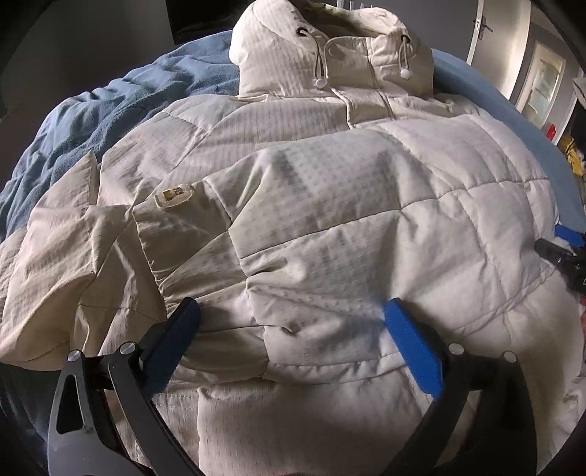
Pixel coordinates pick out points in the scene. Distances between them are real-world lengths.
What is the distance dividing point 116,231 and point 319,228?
0.435 feet

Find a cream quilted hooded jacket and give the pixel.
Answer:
(329,175)

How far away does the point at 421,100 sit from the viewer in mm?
211

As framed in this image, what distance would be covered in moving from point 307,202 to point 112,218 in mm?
135

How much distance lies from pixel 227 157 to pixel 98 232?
11.1 cm

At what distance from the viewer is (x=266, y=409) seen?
0.087m

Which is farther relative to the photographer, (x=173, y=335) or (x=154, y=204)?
(x=154, y=204)

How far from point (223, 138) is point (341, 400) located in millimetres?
200

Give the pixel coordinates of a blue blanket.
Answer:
[109,109]

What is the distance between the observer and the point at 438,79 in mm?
292

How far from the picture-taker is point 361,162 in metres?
0.125

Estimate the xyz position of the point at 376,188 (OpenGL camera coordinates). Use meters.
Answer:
(0.047, 0.029, -0.119)

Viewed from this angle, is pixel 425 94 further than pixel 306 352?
Yes

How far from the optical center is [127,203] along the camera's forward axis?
13.4 cm

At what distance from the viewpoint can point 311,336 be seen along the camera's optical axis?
0.097 meters

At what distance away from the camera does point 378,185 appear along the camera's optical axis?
12.0 cm

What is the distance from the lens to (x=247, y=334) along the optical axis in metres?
0.103

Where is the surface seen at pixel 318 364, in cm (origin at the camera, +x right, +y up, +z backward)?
(1.2, -6.0, -9.6)

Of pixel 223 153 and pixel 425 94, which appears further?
pixel 425 94
